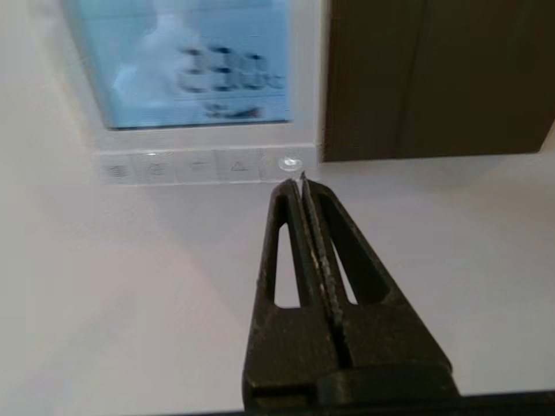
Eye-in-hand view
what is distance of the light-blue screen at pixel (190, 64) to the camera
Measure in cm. 11.9 cm
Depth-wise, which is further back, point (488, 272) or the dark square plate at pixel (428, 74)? Point (488, 272)
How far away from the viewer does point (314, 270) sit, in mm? 91 mm
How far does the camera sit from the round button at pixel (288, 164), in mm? 142 mm
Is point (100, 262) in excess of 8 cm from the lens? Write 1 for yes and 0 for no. 1
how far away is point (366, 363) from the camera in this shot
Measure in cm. 6.8 cm
